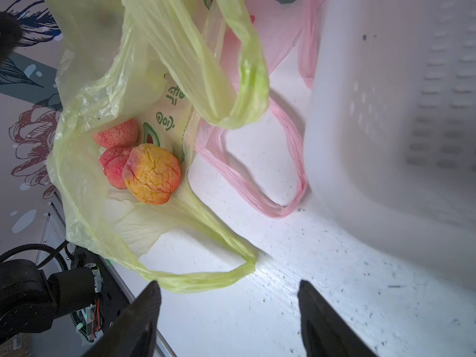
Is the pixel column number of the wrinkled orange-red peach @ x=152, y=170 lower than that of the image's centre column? Yes.
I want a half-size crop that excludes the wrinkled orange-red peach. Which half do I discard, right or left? Left.
